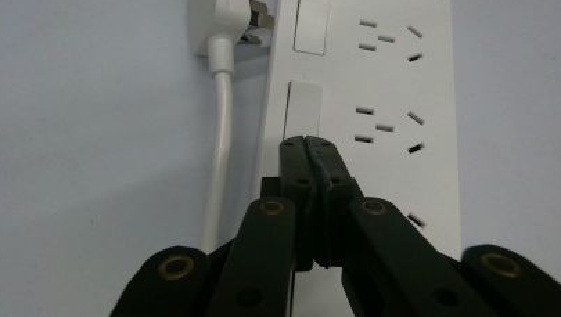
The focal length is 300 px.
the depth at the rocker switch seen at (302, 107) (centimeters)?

12.4

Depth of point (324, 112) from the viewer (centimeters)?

12.6

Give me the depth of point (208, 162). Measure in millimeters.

140

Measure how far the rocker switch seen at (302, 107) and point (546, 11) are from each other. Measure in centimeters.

18.2

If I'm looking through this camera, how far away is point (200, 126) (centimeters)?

14.4

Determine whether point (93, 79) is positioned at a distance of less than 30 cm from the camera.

yes

